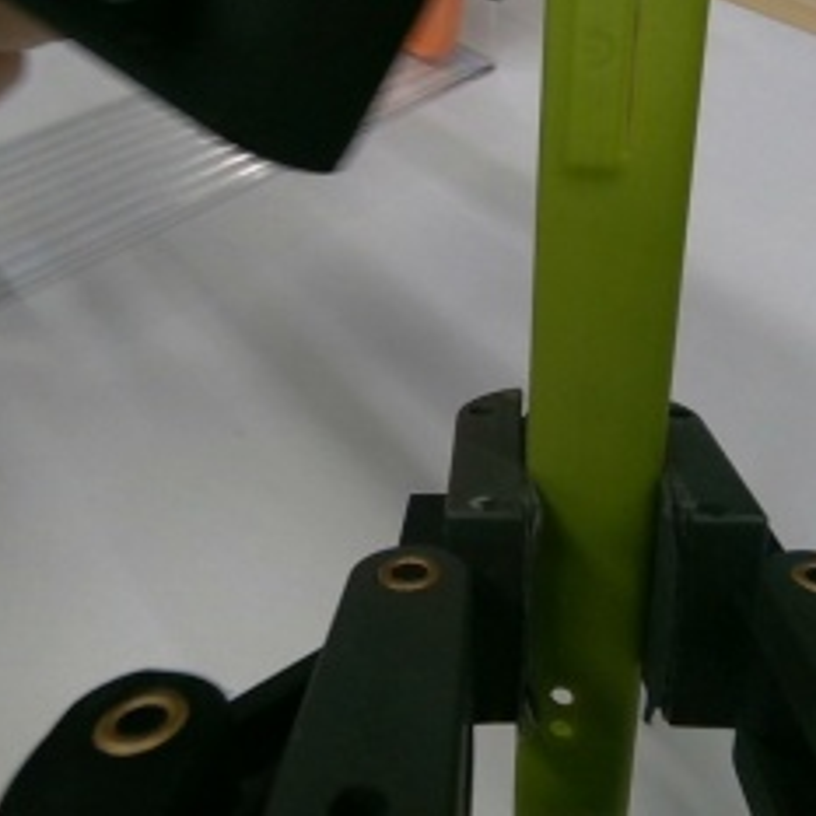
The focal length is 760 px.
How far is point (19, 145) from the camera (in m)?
0.312
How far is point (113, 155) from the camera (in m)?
0.305
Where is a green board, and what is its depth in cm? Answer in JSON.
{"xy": [625, 22], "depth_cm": 6.8}
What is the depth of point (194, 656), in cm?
17.6
